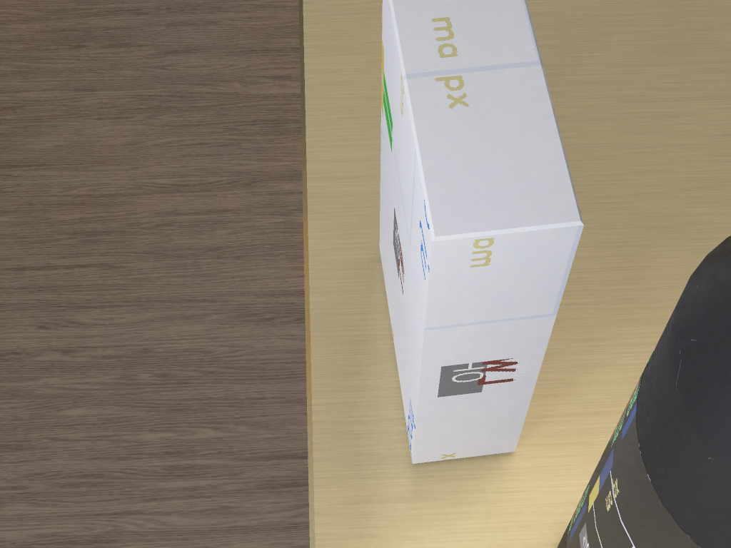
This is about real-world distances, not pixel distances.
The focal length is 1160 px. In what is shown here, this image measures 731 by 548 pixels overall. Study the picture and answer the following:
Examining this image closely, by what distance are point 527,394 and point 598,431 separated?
0.208 ft

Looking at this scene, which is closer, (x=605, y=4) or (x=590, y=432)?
(x=590, y=432)

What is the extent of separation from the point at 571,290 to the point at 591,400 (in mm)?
47

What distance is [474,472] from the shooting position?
41.8 centimetres

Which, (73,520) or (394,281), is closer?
(394,281)

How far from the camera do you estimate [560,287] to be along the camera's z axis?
312 mm

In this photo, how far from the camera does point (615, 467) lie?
0.949ft

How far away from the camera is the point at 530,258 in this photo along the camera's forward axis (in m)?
0.296

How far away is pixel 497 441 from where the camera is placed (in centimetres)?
41.0

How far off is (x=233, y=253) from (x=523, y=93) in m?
1.148

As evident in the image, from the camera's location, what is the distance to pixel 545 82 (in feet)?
1.003

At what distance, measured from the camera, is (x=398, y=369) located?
43.4cm

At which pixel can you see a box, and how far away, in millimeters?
(470, 219), 285 millimeters

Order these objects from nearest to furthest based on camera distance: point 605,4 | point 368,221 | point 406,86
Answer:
point 406,86 → point 368,221 → point 605,4

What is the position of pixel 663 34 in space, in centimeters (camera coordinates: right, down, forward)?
(13.3, -10.7, 51.8)

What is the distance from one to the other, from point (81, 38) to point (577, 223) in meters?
1.426

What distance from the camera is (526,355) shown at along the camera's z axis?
349 millimetres

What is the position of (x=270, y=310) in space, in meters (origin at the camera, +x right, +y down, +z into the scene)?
(-0.114, 0.043, 1.395)
